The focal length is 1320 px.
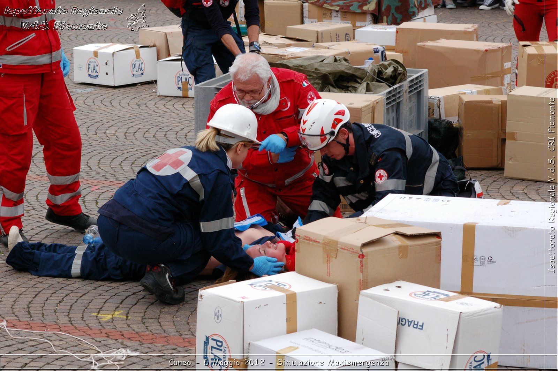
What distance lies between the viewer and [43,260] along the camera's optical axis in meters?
8.50

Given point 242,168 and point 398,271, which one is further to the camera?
point 242,168

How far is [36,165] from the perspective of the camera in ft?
42.6

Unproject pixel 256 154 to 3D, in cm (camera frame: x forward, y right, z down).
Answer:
(933, -16, -22)

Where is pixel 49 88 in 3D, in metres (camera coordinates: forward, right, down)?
(9.19, -1.60, -0.68)

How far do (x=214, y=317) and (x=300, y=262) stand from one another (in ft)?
2.61

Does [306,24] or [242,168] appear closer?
[242,168]

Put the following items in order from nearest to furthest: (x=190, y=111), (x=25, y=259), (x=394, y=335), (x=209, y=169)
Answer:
1. (x=394, y=335)
2. (x=209, y=169)
3. (x=25, y=259)
4. (x=190, y=111)

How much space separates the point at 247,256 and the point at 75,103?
410 inches

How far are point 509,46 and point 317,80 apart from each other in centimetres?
437

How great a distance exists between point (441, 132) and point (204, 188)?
6.02 meters

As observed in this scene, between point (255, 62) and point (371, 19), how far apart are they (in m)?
12.9

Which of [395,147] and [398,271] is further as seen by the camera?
[395,147]

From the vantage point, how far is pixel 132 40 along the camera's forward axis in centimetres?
2477

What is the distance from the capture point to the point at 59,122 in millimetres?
9383

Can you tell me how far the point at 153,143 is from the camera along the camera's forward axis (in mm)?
14328

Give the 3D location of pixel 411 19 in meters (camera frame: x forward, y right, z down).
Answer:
(21.77, 2.19, -2.75)

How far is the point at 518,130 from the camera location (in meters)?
11.7

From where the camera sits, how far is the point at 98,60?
745 inches

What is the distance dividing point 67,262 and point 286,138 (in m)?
1.67

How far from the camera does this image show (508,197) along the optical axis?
1120 cm

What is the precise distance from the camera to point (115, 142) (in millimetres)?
14477

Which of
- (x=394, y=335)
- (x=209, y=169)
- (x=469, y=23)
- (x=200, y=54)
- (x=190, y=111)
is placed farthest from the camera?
(x=469, y=23)
